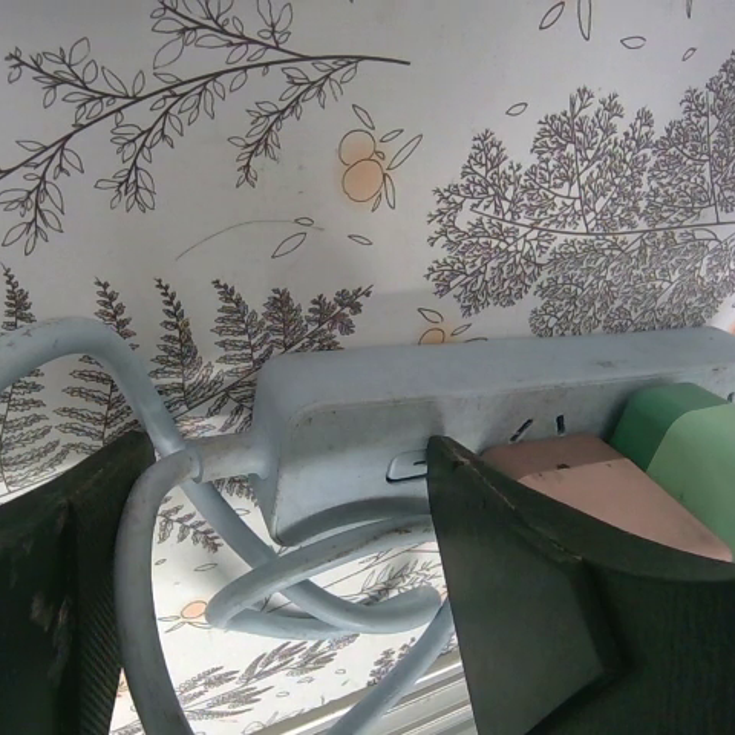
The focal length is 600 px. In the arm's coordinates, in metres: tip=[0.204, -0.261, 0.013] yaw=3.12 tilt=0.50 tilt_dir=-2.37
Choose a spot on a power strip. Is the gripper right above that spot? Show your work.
Power strip: pixel (346, 420)
Going straight down, the gripper lands at: (287, 444)
Offset right in the image ≈ 0.010 m
Offset up in the image ≈ 0.013 m
Image right, in the arm's axes = (cos(yaw), sin(yaw)) = (cos(3.12), sin(3.12)) = (-1.000, 0.022)
Image up, in the arm's axes = (-sin(yaw), cos(yaw)) = (-0.022, -1.000)
Move = offset right × image right + offset up × image up = 0.010 × (-1.000, 0.022) + 0.013 × (-0.022, -1.000) = (-0.010, -0.013) m
Target = tip + move = (0.204, -0.261) + (-0.010, -0.013) = (0.194, -0.274) m
Distance to move = √((-0.010)² + (-0.013)²) = 0.016 m
Lined up (within 0.02 m)? 0.016 < 0.02, so yes
